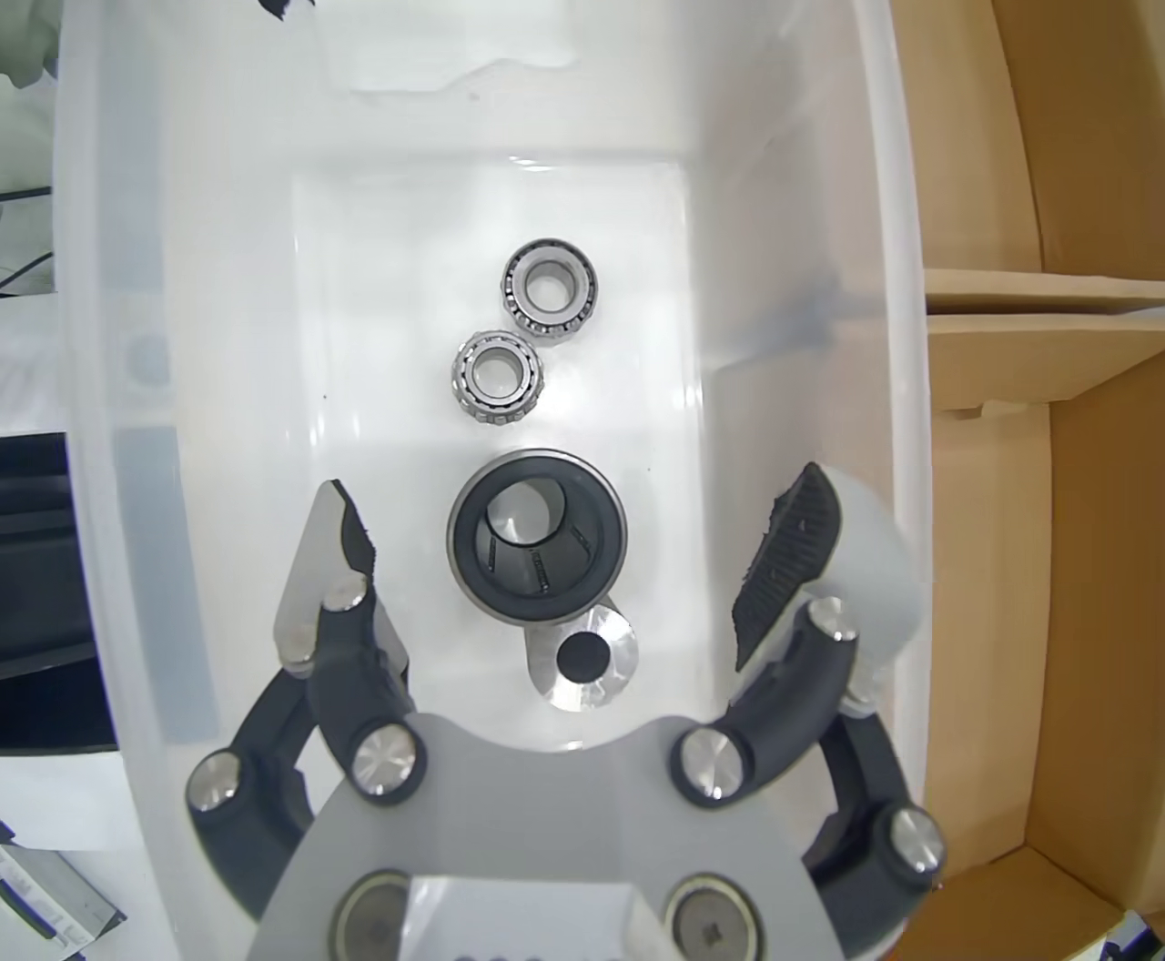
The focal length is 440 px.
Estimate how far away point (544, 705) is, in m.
0.20
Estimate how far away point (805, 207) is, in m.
0.13
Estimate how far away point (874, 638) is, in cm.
7.6
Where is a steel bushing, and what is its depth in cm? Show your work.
Position in the image: (548, 281)
Endpoints: (549, 238), (549, 337)
Size in the image = 337 - 238 = 99 px
Actual size: about 3.9 cm
Distance = focal length * actual size / size in the image = 440 * 3.9 / 99 = 17.3 cm
